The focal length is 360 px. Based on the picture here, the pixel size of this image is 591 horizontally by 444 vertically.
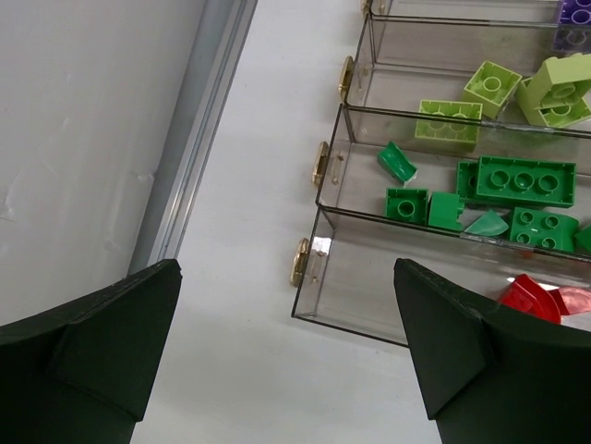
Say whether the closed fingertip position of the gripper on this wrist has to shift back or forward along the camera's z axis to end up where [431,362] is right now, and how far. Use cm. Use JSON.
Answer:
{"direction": "back", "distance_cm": 4.1}

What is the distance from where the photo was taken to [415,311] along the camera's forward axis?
123 mm

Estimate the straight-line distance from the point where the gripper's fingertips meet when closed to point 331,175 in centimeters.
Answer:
14.5

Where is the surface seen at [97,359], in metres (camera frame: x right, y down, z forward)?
(-0.052, 0.034, 0.092)

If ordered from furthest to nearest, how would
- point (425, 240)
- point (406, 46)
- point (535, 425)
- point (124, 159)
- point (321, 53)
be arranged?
point (124, 159) > point (321, 53) > point (406, 46) > point (425, 240) > point (535, 425)

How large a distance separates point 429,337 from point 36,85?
1.089 ft

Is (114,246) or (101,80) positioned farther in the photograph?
(114,246)

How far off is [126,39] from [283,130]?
0.603 feet

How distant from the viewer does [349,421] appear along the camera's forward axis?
10.94 inches

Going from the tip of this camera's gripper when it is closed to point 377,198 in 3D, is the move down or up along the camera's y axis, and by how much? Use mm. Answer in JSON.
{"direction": "up", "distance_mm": 41}

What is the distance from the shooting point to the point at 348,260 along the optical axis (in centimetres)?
30.5

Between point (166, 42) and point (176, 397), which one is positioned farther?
point (166, 42)

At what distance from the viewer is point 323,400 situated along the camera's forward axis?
0.286m

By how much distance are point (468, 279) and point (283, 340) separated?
0.512 feet

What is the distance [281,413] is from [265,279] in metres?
0.109

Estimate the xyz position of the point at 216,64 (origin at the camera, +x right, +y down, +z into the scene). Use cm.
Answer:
(-9.7, -19.3, 42.6)

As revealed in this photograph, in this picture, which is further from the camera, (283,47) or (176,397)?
(283,47)

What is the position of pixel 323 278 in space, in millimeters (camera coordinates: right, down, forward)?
(22, 44, 306)

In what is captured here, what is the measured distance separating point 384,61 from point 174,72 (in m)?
0.255

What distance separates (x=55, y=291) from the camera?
0.329 meters

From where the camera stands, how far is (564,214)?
272 mm

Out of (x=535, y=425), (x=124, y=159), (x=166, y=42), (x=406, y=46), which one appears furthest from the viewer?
(x=166, y=42)

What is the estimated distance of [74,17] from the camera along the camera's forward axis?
300 millimetres

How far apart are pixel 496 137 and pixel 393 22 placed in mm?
130

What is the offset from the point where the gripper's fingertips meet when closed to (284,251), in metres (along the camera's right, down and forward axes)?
(-0.006, 0.005, 0.171)

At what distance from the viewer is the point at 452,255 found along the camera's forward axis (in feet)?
0.936

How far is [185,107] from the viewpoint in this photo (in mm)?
451
